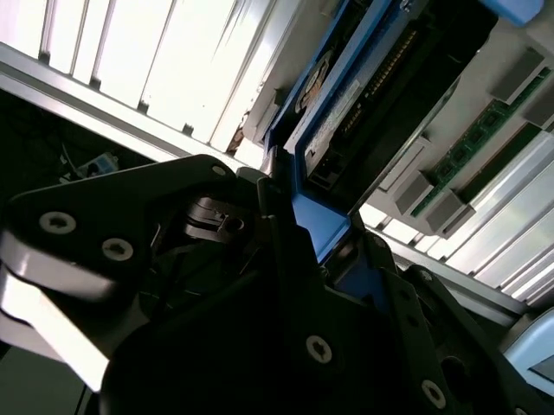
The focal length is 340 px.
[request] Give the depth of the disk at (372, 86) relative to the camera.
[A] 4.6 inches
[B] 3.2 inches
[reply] A
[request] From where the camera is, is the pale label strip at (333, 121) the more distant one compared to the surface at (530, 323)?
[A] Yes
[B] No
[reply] B
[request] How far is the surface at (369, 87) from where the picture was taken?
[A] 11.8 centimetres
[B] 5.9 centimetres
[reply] A
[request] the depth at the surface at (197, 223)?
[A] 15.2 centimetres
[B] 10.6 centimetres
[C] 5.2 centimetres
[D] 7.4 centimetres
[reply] B
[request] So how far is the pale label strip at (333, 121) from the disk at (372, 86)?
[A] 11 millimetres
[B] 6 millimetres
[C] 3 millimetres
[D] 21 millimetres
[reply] D
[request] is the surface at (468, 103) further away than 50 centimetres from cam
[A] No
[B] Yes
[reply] A
